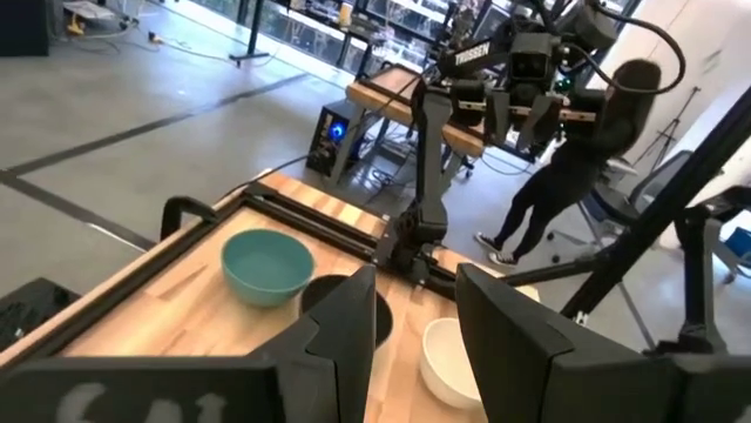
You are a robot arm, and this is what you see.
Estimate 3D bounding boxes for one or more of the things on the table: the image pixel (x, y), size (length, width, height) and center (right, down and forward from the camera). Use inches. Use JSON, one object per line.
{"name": "teal bowl", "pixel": [265, 268], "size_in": [5.7, 5.6, 2.8], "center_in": [-7.3, 4.2, 25.1]}

